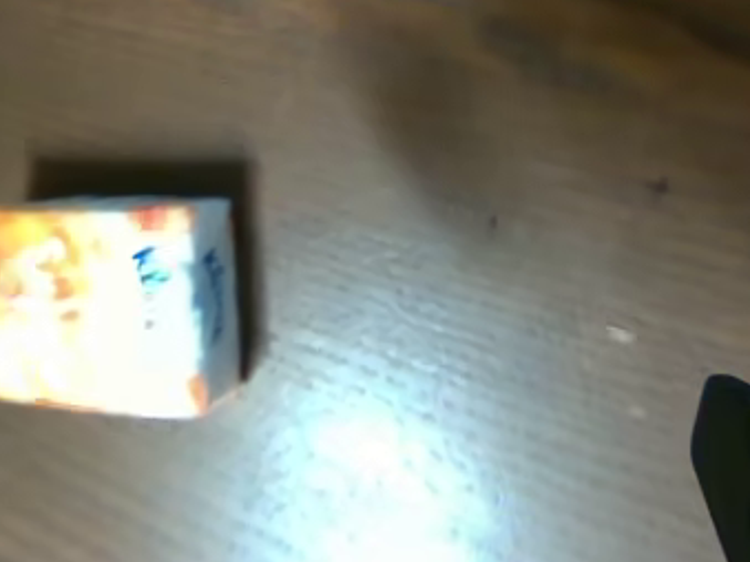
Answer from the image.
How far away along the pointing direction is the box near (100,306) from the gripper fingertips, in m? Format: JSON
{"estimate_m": 0.076}
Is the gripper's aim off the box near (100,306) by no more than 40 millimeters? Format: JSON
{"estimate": false}
